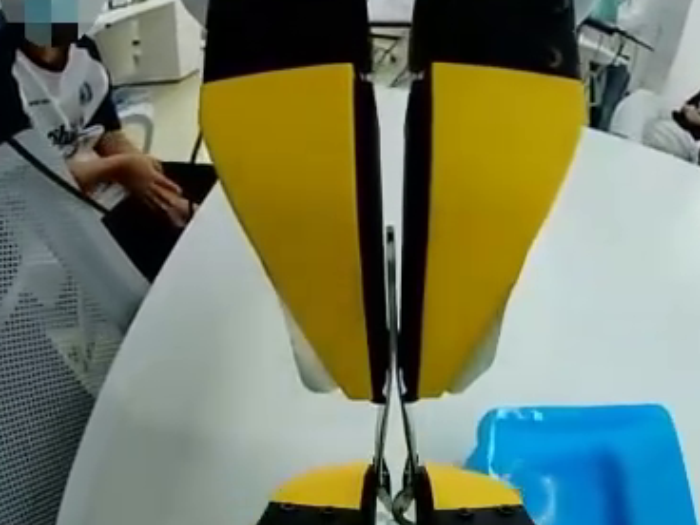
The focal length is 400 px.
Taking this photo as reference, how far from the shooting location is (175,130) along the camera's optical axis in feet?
6.989

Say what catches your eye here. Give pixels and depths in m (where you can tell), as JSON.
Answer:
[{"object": "container", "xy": [607, 505], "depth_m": 0.171}, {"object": "tweezers", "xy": [392, 432]}]

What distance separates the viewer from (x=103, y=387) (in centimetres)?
22.4

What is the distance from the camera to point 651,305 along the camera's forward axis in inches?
11.63

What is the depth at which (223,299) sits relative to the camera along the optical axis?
0.286 metres

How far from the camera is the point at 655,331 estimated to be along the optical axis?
27.2 centimetres

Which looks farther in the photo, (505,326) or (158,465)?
(505,326)

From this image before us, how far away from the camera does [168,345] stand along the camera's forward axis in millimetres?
253

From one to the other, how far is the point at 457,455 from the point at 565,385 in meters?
0.097

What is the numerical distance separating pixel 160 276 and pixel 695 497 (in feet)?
1.431

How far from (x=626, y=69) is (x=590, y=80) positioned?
0.804 feet

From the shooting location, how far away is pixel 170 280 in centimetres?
29.7

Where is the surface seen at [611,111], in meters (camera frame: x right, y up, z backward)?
(1.459, 0.900, -1.832)

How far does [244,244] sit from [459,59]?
0.304 metres

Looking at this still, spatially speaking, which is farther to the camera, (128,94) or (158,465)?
(128,94)

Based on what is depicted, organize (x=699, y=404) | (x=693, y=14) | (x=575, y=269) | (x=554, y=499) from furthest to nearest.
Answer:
(x=693, y=14), (x=575, y=269), (x=699, y=404), (x=554, y=499)

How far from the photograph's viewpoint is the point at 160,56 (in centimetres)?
268.9

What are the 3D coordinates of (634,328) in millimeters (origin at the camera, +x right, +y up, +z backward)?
(239, -54, -276)
